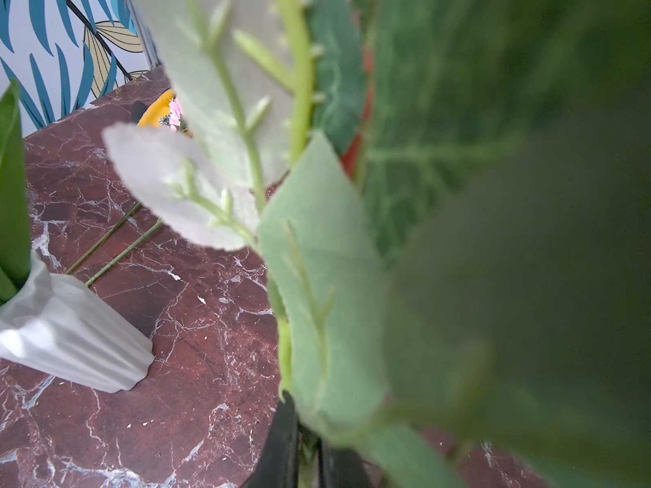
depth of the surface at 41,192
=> Looks like 40.6 cm.
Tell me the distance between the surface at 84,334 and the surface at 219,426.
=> Around 16.0 cm.
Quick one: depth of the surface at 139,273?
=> Around 35.8 cm.
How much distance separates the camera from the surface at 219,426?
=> About 28.3 cm.
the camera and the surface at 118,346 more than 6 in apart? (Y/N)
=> Y
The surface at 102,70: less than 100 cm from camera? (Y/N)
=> Y
